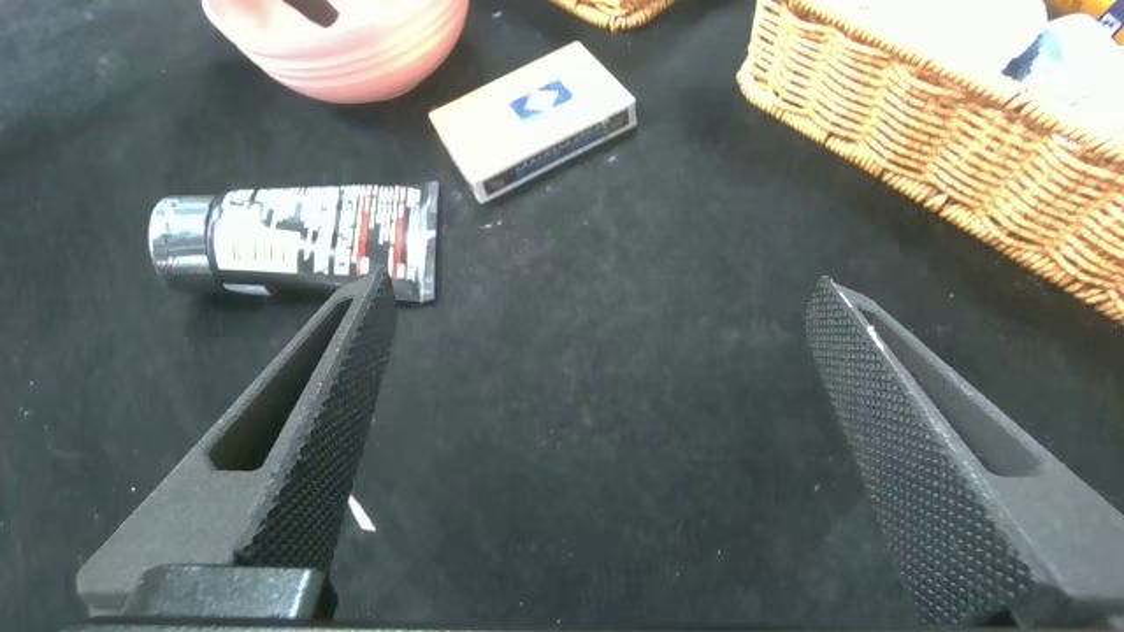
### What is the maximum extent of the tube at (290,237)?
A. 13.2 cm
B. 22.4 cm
A. 13.2 cm

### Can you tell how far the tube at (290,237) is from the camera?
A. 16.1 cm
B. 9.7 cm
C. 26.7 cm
C. 26.7 cm

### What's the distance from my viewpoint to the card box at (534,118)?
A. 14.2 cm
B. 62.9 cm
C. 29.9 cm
C. 29.9 cm

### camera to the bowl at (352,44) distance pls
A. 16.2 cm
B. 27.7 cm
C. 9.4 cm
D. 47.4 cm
B. 27.7 cm

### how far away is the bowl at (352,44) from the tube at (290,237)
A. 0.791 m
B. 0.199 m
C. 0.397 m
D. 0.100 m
D. 0.100 m

